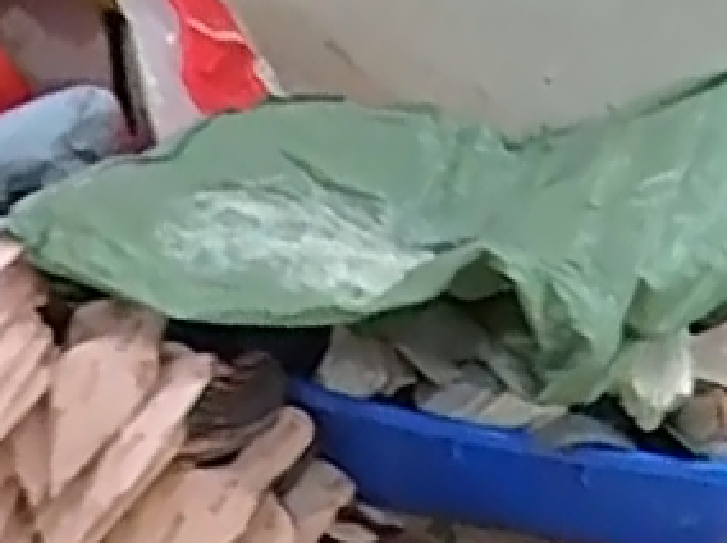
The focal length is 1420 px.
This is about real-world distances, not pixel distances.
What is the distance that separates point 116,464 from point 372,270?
1.038ft

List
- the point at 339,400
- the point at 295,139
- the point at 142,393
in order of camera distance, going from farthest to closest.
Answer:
the point at 295,139 → the point at 339,400 → the point at 142,393

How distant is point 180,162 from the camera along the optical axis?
4.777ft

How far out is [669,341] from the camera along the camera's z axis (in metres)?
1.301

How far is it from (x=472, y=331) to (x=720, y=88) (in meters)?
0.442

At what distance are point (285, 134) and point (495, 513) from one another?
0.461m

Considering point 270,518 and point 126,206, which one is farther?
point 126,206

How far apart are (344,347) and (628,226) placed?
311mm

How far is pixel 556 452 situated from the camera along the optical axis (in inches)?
50.90

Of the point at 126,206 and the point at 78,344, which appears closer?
the point at 78,344

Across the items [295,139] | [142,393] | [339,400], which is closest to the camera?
[142,393]

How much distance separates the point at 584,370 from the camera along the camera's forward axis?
3.857 feet

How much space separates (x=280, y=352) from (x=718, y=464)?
40.3cm

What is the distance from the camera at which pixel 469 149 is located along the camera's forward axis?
1613 millimetres

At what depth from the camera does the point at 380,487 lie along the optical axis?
4.529ft

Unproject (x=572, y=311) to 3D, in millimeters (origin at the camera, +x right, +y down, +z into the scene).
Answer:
(170, 32, 1156)

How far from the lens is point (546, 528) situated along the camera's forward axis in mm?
1376

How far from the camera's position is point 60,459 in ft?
3.913

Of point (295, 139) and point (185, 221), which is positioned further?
point (295, 139)

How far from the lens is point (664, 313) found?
125.7 cm

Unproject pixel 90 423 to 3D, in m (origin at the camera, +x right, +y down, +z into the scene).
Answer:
(-0.224, 0.125, 1.192)

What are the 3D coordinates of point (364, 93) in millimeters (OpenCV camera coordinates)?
(2, -267, 2132)

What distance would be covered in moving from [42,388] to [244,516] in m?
0.198
